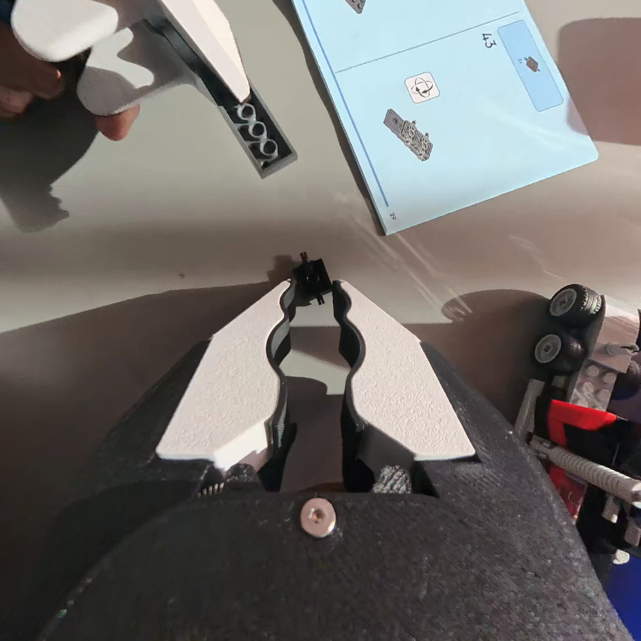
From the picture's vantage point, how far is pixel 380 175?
0.518ft

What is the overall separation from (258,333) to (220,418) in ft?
0.109

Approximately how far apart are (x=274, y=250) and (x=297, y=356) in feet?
0.185

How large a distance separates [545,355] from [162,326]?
0.188 m

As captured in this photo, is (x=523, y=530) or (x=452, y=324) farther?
(x=452, y=324)

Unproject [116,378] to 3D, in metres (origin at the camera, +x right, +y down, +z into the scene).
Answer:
(-0.102, 0.028, 0.148)

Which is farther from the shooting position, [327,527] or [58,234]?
[58,234]

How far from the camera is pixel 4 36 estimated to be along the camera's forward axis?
0.361 ft

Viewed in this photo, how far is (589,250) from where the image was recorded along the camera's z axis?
159mm

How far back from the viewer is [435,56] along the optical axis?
6.43 inches

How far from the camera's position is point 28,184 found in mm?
154

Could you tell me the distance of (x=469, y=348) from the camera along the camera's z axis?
0.154 metres

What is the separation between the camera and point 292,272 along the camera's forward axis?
0.154 meters

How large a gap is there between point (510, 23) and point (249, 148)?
7.12 inches

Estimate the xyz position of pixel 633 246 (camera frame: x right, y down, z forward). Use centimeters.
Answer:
(16.6, -4.0, 15.9)

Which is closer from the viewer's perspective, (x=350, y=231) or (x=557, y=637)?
(x=557, y=637)

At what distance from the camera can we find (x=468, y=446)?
67 millimetres

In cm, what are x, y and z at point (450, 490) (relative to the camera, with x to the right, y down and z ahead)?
(2.5, 3.3, 6.0)

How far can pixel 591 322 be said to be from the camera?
0.138m

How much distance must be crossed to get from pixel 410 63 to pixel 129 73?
143mm

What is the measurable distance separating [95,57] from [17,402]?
0.534ft
